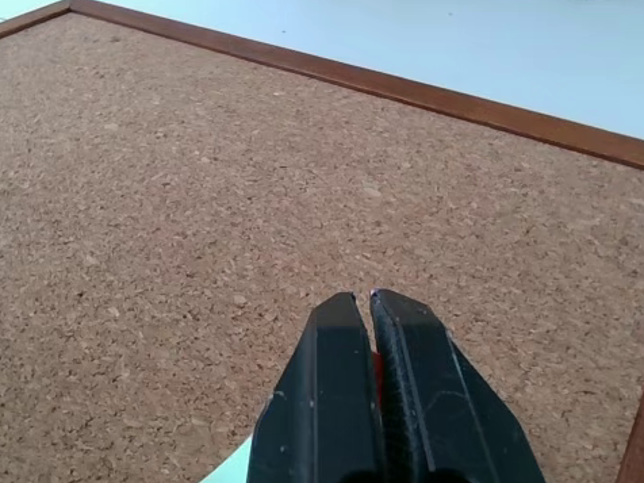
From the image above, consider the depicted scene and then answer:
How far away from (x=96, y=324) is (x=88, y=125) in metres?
0.114

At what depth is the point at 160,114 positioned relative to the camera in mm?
229

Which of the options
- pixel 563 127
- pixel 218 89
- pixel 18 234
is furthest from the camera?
pixel 218 89

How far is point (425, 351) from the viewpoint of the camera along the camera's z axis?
0.247 feet

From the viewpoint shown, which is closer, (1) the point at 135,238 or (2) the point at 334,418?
(2) the point at 334,418

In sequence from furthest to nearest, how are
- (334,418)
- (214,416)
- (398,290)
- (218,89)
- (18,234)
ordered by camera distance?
(218,89) > (18,234) > (398,290) > (214,416) > (334,418)

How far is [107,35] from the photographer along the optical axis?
30.0 centimetres

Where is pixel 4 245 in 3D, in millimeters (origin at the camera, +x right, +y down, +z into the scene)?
(-102, 1, 168)

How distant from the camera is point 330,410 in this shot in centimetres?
6.3

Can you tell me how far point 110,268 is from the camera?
0.159 metres

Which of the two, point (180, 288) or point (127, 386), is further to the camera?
point (180, 288)

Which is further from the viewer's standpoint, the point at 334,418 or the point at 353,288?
the point at 353,288

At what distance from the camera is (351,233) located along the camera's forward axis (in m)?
0.168

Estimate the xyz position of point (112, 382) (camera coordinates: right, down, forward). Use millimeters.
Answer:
(-52, 35, 129)

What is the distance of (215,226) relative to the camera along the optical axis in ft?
0.565

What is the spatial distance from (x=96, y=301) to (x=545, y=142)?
0.167m

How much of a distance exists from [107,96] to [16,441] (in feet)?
0.558

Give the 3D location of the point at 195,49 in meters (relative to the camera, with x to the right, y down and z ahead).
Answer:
(-0.066, -0.100, 0.279)

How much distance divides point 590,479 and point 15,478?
0.122 metres

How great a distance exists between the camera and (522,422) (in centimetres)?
11.8

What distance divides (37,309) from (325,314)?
4.03 inches

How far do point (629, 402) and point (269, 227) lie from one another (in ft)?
0.356

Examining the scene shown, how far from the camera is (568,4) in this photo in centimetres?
33.8
